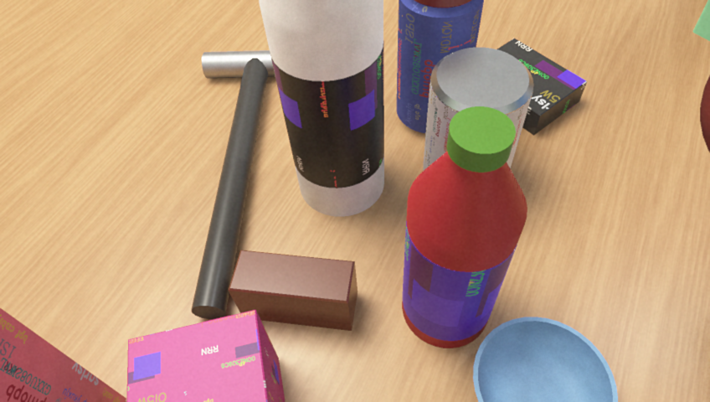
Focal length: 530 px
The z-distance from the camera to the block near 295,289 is 358 mm.
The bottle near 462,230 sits 266 mm from the camera.
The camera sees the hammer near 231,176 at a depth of 450 mm.
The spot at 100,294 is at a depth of 418 mm.
